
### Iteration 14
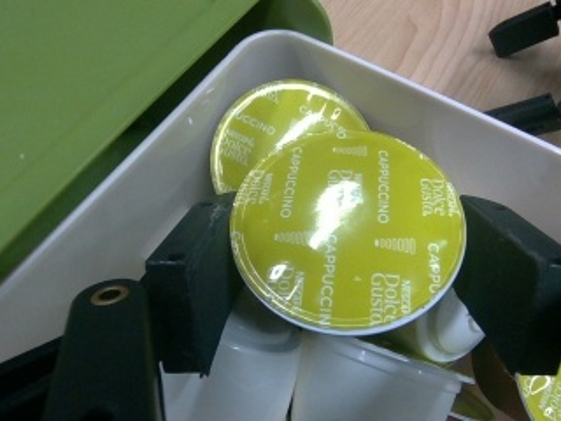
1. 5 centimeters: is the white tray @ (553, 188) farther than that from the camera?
Yes.

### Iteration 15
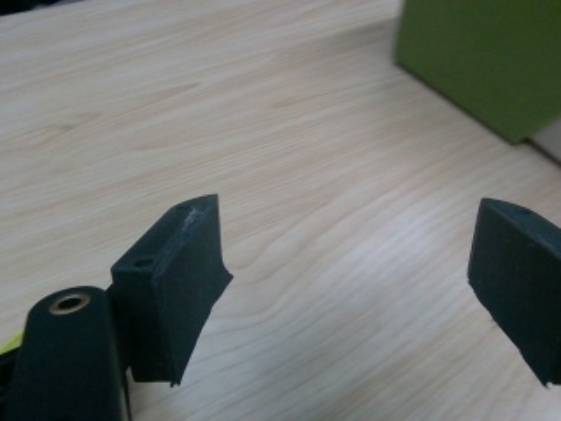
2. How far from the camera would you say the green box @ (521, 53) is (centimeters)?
19.7 centimeters.
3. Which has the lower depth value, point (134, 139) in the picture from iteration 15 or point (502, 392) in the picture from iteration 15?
Point (502, 392) in the picture from iteration 15.
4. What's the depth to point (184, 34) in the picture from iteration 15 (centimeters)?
33.8 centimeters.
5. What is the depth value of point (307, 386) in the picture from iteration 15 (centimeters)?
14.8 centimeters.
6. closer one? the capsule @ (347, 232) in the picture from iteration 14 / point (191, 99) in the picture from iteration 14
The capsule @ (347, 232) in the picture from iteration 14.
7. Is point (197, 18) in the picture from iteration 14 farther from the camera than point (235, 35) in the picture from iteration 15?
No.
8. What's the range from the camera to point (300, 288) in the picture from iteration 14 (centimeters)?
7.0 centimeters.
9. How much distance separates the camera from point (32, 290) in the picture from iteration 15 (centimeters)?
18.4 centimeters.
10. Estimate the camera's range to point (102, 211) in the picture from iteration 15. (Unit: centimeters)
21.2 centimeters.
